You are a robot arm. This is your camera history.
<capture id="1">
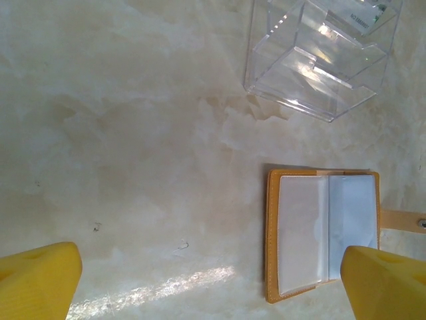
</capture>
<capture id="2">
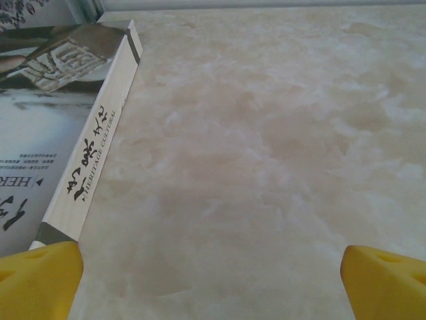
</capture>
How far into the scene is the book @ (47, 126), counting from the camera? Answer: Approx. 213 mm
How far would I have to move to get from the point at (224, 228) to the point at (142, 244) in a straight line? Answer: Approx. 59 mm
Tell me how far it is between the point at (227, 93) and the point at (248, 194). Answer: Approx. 117 mm
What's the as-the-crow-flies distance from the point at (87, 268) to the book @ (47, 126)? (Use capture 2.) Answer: Approx. 118 mm
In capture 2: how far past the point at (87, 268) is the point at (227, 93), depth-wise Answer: Approx. 87 mm
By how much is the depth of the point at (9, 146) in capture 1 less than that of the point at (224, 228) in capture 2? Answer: 58 mm
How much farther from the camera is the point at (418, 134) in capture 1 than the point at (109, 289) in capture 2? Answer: 170 mm
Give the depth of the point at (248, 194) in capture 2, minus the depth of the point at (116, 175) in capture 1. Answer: 47 mm
